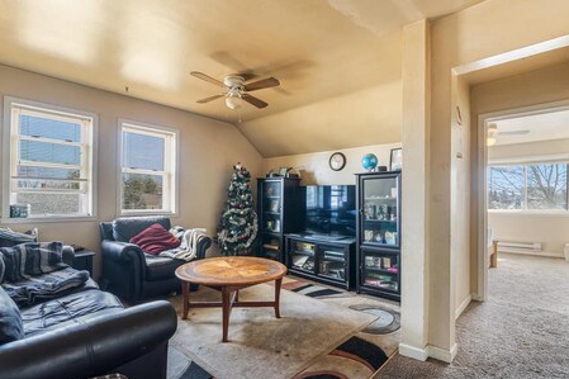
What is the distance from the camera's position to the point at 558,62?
9.75ft

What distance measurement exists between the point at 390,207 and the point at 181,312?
2783mm

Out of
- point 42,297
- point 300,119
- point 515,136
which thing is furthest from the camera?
point 515,136

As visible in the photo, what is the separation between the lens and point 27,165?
3.46 metres

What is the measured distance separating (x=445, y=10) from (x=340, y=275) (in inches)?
125

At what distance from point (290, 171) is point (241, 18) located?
126 inches

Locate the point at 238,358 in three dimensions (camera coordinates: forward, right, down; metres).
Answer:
(2.18, -0.34, 1.26)

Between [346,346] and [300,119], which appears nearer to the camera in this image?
[346,346]

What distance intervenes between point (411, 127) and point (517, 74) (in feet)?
6.45

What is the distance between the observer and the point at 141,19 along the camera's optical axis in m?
2.37

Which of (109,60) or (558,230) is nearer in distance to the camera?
(109,60)

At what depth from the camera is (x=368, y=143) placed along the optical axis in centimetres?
450

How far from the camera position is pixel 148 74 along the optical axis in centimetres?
338

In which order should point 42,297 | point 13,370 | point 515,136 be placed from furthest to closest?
1. point 515,136
2. point 42,297
3. point 13,370

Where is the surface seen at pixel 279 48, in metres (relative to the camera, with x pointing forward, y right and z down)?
(2.79, -0.04, -1.29)

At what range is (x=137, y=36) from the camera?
261 centimetres

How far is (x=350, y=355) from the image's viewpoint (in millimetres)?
2213

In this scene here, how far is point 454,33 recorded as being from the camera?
2.21m

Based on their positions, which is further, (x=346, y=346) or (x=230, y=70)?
(x=230, y=70)

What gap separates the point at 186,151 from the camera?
4739mm

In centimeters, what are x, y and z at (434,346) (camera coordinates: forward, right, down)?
(217, 112, 118)

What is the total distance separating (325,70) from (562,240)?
6.07 metres

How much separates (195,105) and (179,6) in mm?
2326
